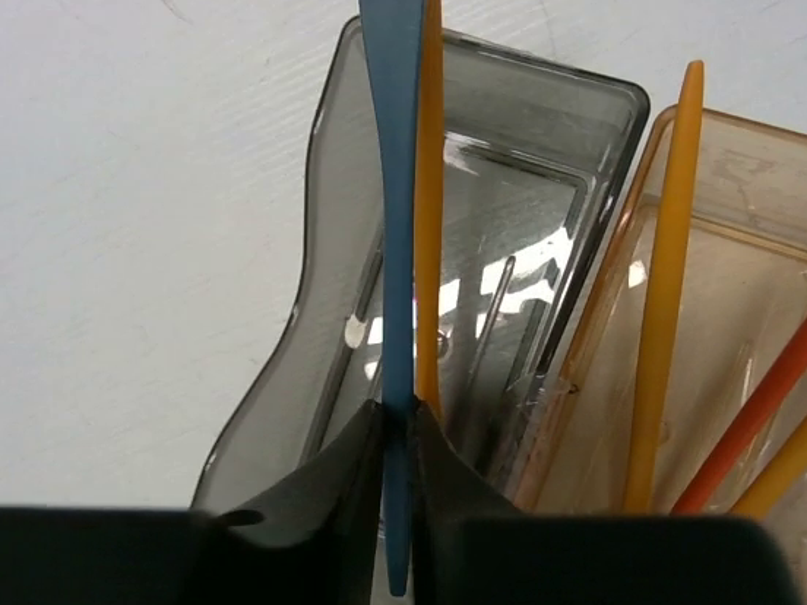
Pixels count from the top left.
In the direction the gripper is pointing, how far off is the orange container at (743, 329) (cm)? 4.4 cm ahead.
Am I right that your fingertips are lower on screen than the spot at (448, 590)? No.
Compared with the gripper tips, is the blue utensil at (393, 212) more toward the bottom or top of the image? The blue utensil at (393, 212) is closer to the top edge than the gripper tips.
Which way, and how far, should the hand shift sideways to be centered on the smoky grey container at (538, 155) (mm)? For the smoky grey container at (538, 155): 45 mm to the right.
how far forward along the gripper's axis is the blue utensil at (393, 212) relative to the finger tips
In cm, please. 3.0 cm in the pointing direction.
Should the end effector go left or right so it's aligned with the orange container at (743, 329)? Should be right.
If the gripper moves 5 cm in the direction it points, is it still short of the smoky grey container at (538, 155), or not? Yes
